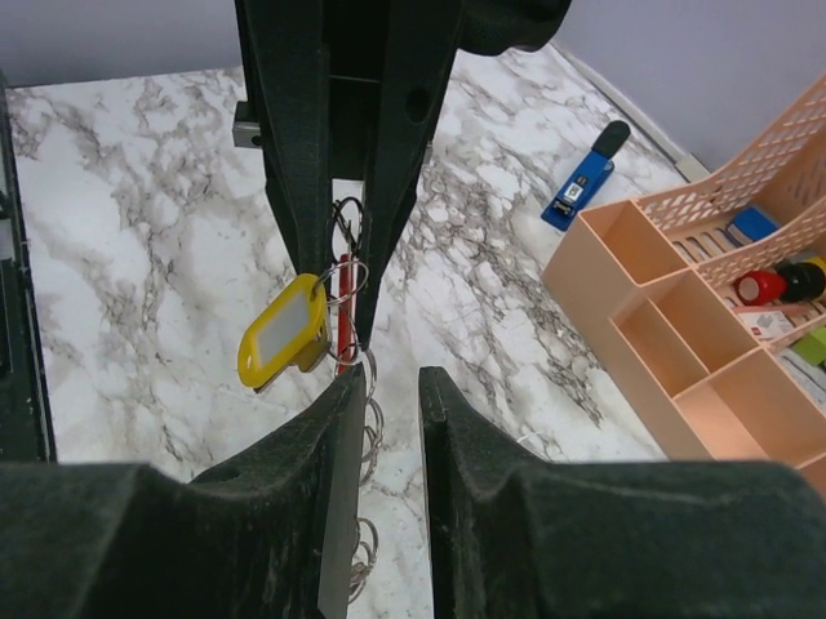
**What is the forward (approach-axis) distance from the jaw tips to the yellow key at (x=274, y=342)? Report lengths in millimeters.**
13

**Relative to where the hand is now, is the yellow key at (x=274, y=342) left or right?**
left

